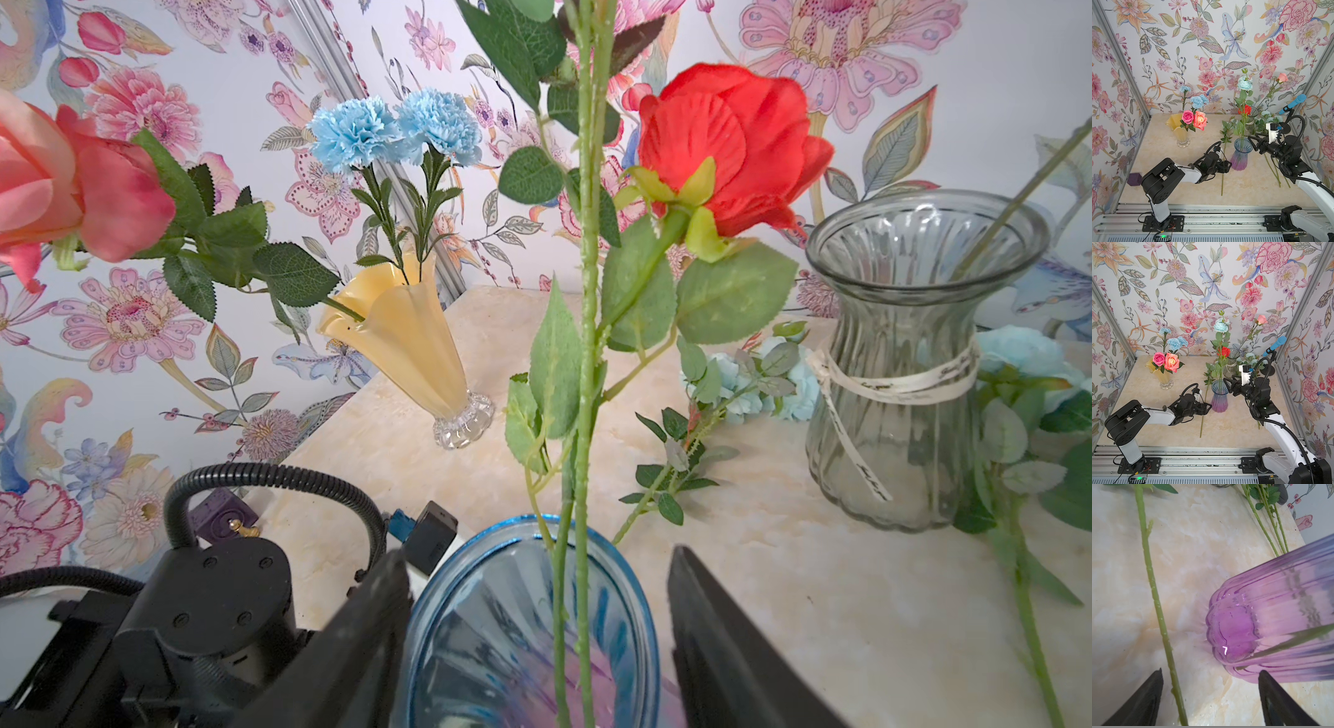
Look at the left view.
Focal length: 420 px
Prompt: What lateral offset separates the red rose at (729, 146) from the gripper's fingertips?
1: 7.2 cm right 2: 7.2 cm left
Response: 1

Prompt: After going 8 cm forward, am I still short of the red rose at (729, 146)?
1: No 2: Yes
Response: 2

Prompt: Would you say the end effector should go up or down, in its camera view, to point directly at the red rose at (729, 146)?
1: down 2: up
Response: 2

